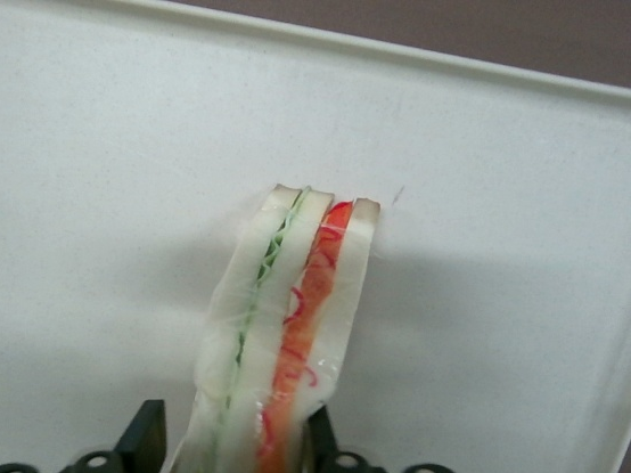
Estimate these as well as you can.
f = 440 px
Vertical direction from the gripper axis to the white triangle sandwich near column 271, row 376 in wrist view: up
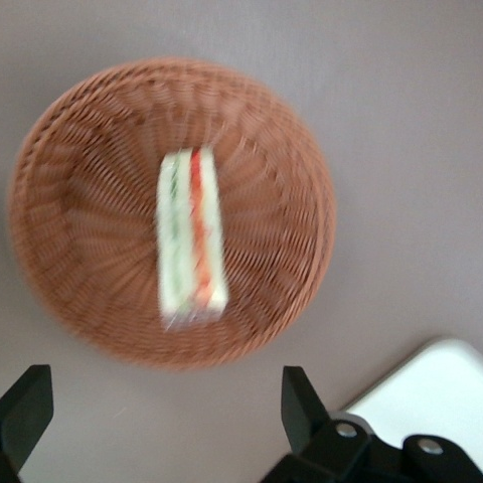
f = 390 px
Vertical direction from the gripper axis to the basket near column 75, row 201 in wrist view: up
